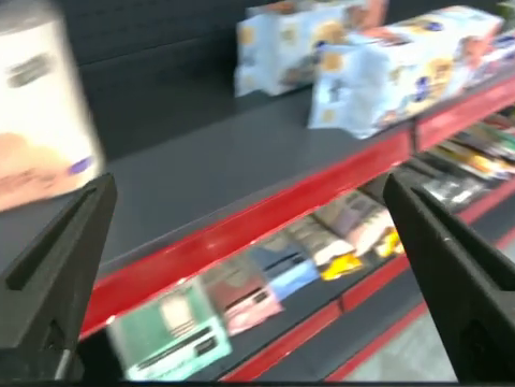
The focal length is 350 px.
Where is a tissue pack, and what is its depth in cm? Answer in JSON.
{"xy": [401, 65], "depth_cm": 35.8}
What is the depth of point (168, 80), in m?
0.56
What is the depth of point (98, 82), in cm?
51.9
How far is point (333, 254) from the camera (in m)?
0.77
